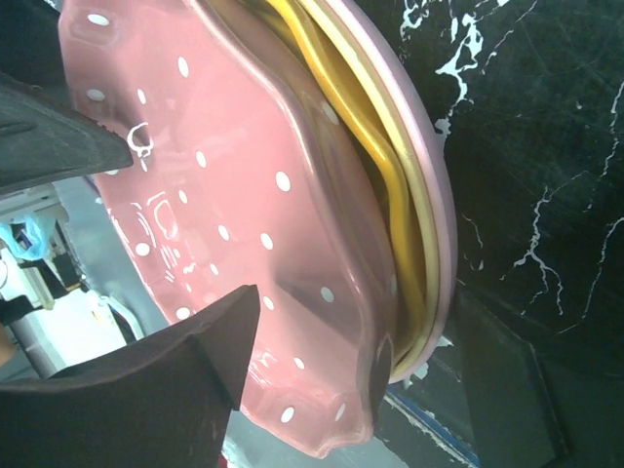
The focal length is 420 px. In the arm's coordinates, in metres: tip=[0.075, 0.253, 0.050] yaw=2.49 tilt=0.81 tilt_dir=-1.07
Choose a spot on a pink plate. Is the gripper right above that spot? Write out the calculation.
Pink plate: at (239, 204)
Where the gripper would land: (354, 292)
Error right in the picture ~ -0.047 m
Error up in the picture ~ 0.023 m
Picture right, in the arm's axes = (cos(yaw), sin(yaw)) = (cos(2.49), sin(2.49)) = (-0.795, 0.606)
Picture up, in the arm's axes = (-sin(yaw), cos(yaw)) = (-0.606, -0.795)
Move = error right * picture right + error up * picture up = -0.047 * (-0.795, 0.606) + 0.023 * (-0.606, -0.795) = (0.023, -0.047) m
Target = tip + move = (0.075, 0.253) + (0.023, -0.047) = (0.098, 0.206) m
Length of the move = sqrt(0.023**2 + (-0.047)**2) = 0.052 m
Lined up (within 0.02 m)? 0.052 >= 0.02, so no
